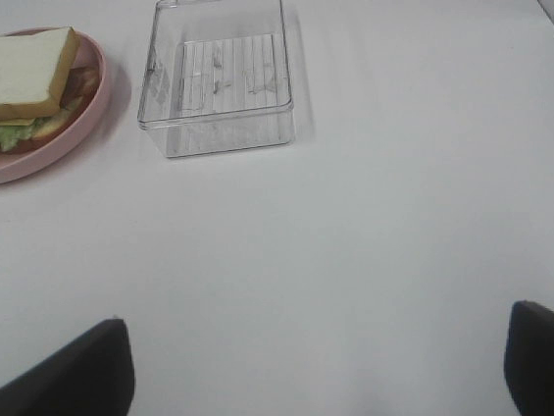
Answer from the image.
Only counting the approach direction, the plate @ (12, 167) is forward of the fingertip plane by 12 in.
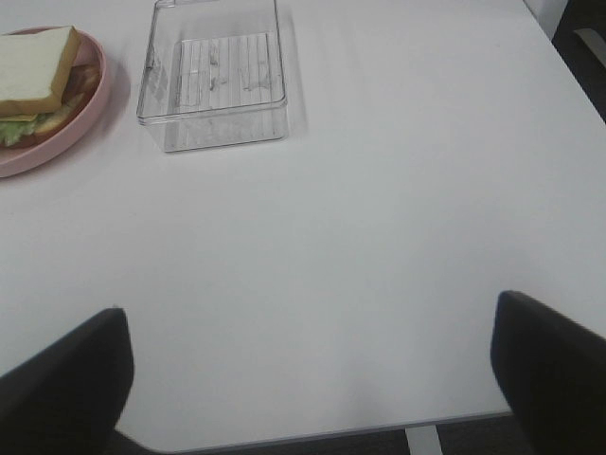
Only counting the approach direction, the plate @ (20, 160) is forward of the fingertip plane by 12 in.
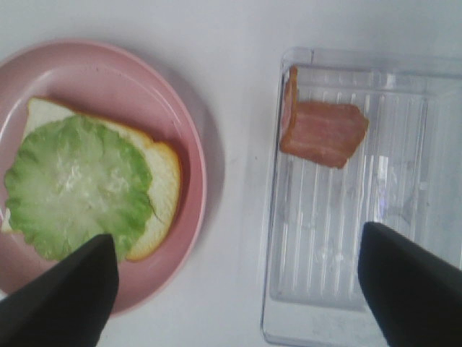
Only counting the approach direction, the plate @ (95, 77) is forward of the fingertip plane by 8 in.
